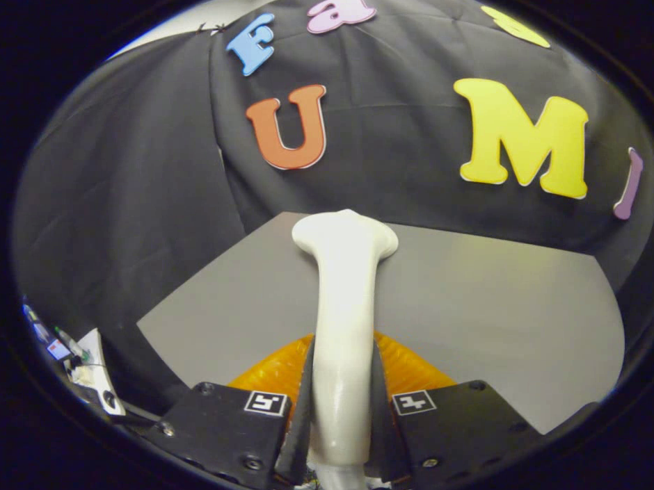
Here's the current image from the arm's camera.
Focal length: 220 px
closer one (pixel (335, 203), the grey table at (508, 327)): the grey table at (508, 327)
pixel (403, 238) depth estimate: 0.26 m
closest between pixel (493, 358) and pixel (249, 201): pixel (493, 358)
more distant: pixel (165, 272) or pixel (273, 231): pixel (165, 272)
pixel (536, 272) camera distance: 0.16 m
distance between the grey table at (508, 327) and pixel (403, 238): 0.17 m
